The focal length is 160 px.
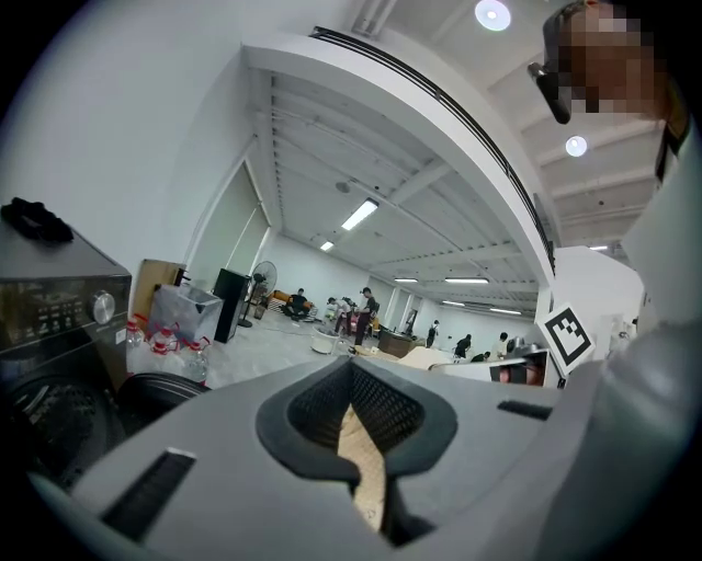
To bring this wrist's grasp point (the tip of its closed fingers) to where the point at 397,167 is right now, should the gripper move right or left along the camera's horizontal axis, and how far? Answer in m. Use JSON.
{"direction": "right", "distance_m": 0.556}

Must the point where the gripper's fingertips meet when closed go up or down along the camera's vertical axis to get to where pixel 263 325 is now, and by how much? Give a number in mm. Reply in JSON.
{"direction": "down", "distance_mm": 1016}

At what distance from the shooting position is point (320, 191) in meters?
2.681

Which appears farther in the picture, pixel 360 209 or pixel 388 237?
pixel 388 237

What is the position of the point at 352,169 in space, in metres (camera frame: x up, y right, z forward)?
(1.430, 0.045, 1.963)

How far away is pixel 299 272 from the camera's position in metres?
5.321

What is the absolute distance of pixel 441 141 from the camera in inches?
38.89

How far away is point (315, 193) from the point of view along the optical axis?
2.805 m

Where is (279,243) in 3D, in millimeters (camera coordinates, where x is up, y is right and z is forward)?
(1117, -2313, 5194)

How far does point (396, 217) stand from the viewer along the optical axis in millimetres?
2749

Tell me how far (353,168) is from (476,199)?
1.634 metres

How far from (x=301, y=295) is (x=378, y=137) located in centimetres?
485.1

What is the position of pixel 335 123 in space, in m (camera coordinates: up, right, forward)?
(1.594, -0.145, 1.343)

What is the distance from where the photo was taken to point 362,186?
201.3 cm

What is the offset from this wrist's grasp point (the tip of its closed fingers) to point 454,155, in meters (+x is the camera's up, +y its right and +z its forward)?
(1.066, 0.860, 0.938)

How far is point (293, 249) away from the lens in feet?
17.362

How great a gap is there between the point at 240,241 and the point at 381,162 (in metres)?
2.936

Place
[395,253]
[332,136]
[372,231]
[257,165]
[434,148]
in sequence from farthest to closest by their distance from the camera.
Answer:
[395,253]
[372,231]
[257,165]
[332,136]
[434,148]

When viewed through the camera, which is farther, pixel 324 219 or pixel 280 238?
pixel 280 238

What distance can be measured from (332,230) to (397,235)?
1.713 meters

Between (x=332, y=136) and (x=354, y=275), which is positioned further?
(x=354, y=275)

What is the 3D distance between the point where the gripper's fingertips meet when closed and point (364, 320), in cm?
383.6

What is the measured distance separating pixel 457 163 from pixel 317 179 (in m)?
2.005

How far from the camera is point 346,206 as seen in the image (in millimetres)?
2936

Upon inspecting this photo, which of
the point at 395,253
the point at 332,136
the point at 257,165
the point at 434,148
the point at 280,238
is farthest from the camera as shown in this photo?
the point at 280,238

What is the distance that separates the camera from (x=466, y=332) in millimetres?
4779

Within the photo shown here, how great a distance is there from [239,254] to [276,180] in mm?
1750
